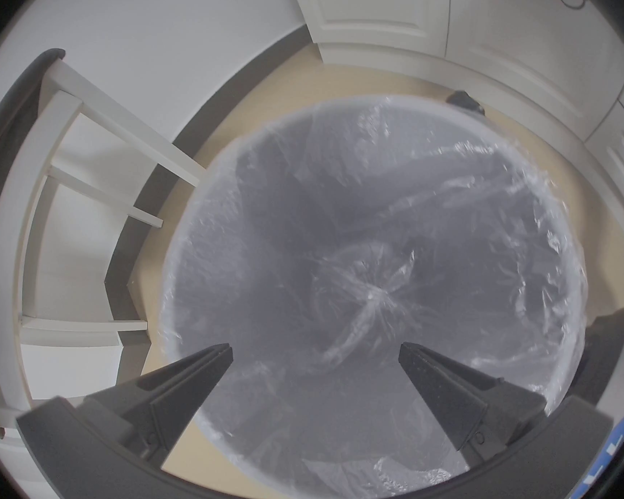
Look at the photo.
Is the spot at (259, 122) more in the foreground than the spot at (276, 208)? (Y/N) N
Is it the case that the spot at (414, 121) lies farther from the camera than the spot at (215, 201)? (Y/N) N
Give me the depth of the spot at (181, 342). 0.092 meters
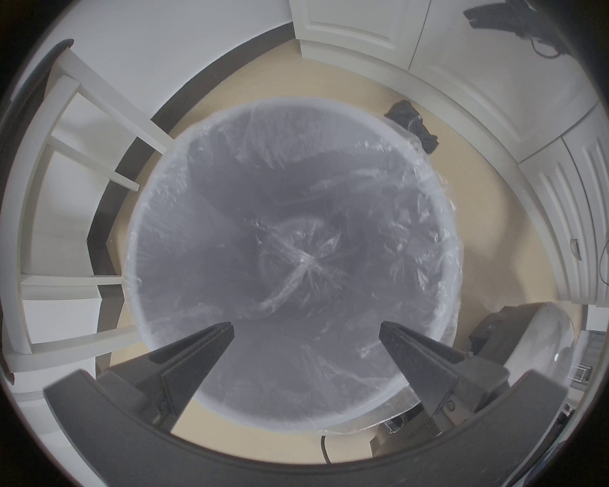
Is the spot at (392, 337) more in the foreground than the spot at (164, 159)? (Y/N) Y
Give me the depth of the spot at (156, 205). 0.100 meters
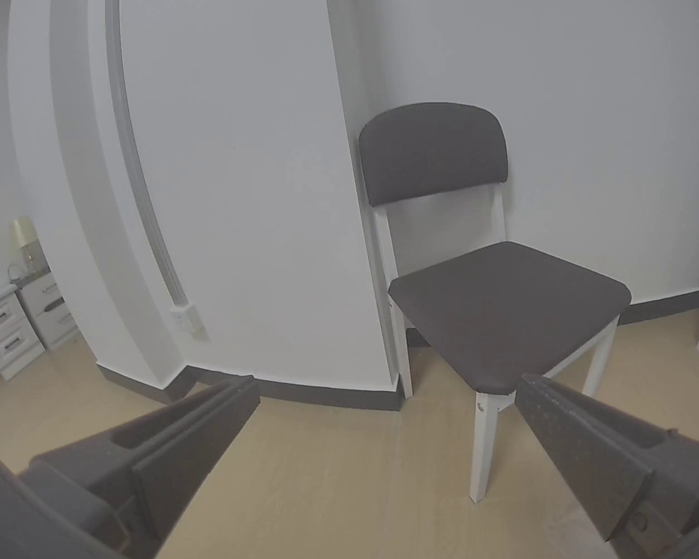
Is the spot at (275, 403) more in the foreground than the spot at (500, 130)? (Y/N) N
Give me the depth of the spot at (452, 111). 0.557 meters
